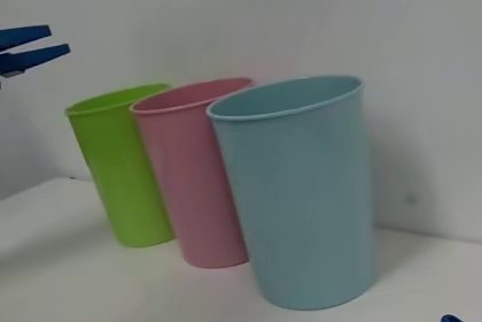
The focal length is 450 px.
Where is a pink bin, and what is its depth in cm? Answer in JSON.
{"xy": [197, 174], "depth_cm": 54.3}
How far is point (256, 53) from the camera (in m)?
0.620
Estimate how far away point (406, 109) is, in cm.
53.4
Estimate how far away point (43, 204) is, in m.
0.989
